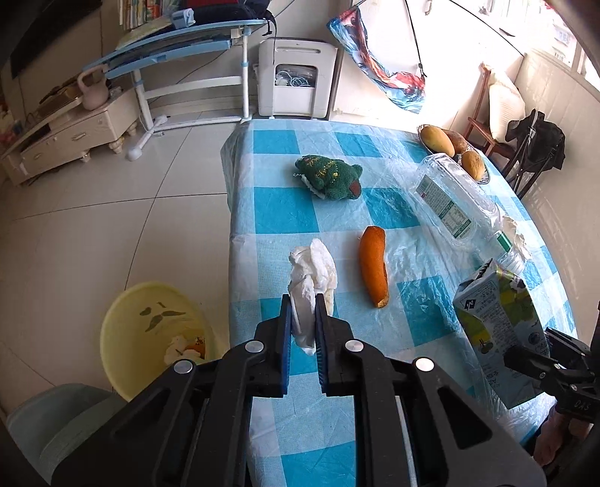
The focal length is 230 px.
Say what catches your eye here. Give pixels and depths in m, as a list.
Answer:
- green plush toy (330, 178): 0.206 m
- table (263, 210): 0.205 m
- yellow basin (150, 337): 0.398 m
- orange peel (373, 266): 0.168 m
- white crumpled tissue (313, 277): 0.124 m

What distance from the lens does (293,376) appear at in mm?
131

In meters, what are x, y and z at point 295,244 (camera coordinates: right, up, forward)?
(-0.003, -0.001, 0.189)

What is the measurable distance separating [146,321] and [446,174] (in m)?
0.55

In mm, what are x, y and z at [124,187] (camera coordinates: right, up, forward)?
(-767, 245, 784)

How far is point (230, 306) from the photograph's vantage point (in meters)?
0.16

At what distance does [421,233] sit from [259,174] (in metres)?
0.18

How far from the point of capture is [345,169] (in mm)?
212

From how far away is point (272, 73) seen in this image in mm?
859

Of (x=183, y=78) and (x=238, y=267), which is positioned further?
(x=183, y=78)

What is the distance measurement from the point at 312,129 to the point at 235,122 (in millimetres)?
1001

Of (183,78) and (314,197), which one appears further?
(183,78)

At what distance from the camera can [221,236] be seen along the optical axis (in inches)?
27.12

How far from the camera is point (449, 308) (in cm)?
16.8

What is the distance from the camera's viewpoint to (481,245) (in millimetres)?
179

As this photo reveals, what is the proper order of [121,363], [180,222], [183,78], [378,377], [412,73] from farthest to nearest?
[183,78] → [412,73] → [180,222] → [121,363] → [378,377]

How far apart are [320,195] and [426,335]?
0.514 ft

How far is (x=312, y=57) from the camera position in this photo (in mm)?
802
